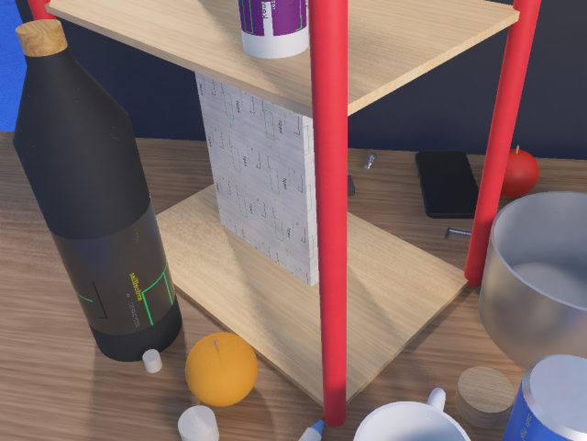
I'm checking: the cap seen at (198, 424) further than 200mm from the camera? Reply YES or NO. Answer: YES
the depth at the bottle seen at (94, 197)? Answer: 423mm
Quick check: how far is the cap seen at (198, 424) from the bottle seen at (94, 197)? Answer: 202mm
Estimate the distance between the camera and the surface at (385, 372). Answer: 512mm
